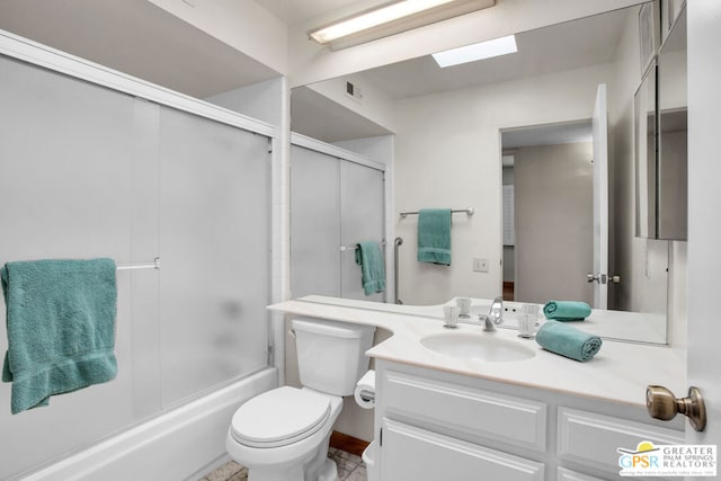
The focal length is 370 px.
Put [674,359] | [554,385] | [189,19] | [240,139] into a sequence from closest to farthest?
1. [554,385]
2. [674,359]
3. [189,19]
4. [240,139]

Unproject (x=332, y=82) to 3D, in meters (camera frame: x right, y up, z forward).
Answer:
(-0.16, 0.89, 2.06)

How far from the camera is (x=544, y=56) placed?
1553 millimetres

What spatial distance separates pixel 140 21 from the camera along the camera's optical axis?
1.60m

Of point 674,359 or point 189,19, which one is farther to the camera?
point 189,19

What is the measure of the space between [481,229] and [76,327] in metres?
1.65

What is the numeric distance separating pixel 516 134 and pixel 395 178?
1.97 feet

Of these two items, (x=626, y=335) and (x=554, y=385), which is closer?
(x=554, y=385)

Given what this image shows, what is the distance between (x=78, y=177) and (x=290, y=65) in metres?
1.30

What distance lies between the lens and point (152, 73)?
2.10m

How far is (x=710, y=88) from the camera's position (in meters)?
0.54

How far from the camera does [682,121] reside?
982 millimetres

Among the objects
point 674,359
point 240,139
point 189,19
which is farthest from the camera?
point 240,139

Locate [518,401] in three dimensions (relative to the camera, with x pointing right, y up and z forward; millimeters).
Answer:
(467, -475, 1079)

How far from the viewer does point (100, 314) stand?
1.38 metres

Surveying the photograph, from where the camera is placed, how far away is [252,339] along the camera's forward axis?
2119 mm

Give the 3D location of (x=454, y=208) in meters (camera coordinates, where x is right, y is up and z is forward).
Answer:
(0.45, 0.15, 1.75)

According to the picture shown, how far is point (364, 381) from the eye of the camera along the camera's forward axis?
5.00ft

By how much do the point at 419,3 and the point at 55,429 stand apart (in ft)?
7.49

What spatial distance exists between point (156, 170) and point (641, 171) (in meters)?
1.92

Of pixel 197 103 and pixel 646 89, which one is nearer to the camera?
pixel 646 89

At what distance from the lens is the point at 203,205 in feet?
6.01

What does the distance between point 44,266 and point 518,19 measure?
2055 mm
